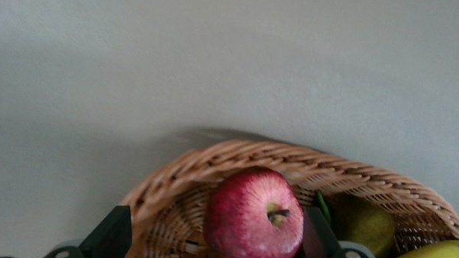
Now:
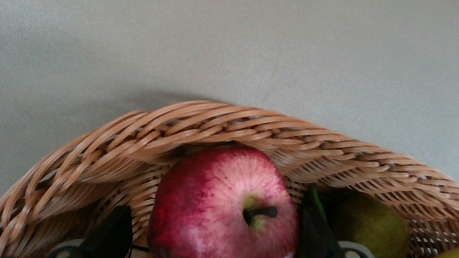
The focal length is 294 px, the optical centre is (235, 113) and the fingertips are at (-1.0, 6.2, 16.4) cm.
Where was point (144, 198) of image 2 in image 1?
[193, 206]
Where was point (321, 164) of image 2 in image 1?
[321, 177]
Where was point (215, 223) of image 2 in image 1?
[250, 221]
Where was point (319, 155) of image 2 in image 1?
[319, 171]
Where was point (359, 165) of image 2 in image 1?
[349, 177]
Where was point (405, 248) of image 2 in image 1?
[393, 237]
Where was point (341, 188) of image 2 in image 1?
[339, 193]
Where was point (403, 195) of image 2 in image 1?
[386, 196]
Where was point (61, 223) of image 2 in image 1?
[143, 225]
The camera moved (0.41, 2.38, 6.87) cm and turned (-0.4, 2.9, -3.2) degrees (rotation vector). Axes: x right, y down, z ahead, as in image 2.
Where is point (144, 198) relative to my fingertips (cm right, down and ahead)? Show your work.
Match in image 1: (193, 206)
Lens distortion: small
With the camera's turn undone = (193, 206) rotated by (0.4, -2.9, 3.2) degrees = (173, 202)
Disparity in x = 173 - 144 = 29 px
Pixels from centre = 173 - 235 = -62 px
Depth = (focal length * move right - pixels from centre * move ahead) / disparity = (294 * 0.41 - (-62) * 6.87) / 29 = (120.54 - (-425.94)) / 29 = 546.48 / 29 = 18.8 cm
Right of the camera = (x - centre x) * depth / focal length = (144 - 235) * 18.8 / 294 = -5.8 cm
Down from the camera = (y - centre y) * depth / focal length = (198 - 113) * 18.8 / 294 = 5.4 cm
From the fingertips = (right, down, depth) - fingertips = (-5.8, 5.4, 18.8) - (-1.0, 6.2, 16.4) = (-4.8, -0.8, 2.4) cm
Would closing now pinch that exact spot? no
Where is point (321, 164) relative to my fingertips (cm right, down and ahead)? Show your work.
Match in image 1: (321, 177)
Lens distortion: small
With the camera's turn undone = (321, 177) rotated by (0.4, -2.9, 3.2) degrees = (301, 178)
Disparity in x = 301 - 321 = -20 px
Pixels from centre = 301 - 235 = 66 px
Depth = (focal length * move right - pixels from centre * move ahead) / disparity = (294 * 0.41 - 66 * 6.87) / (-20) = (120.54 - 453.42) / (-20) = -332.88 / (-20) = 16.6 cm
Right of the camera = (x - centre x) * depth / focal length = (321 - 235) * 16.6 / 294 = 4.9 cm
Down from the camera = (y - centre y) * depth / focal length = (164 - 113) * 16.6 / 294 = 2.9 cm
From the fingertips = (right, down, depth) - fingertips = (4.9, 2.9, 16.6) - (-1.0, 6.2, 16.4) = (5.9, -3.3, 0.2) cm
Would closing now pinch that exact spot? no
